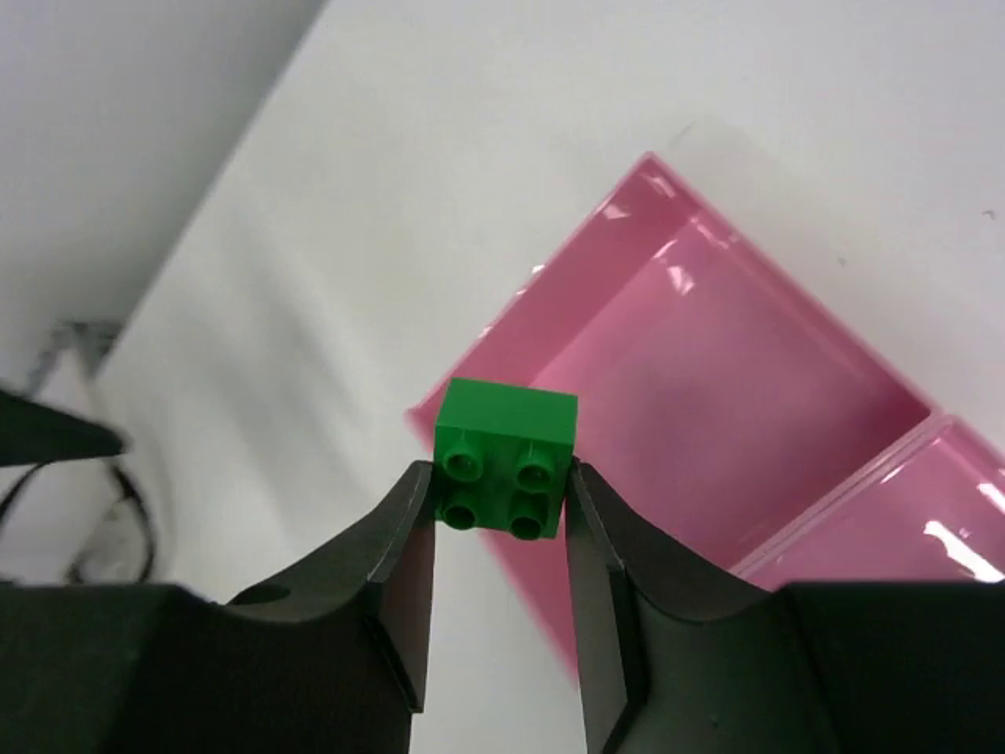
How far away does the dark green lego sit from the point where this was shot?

The depth is 13.5 cm.

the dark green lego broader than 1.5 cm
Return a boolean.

True

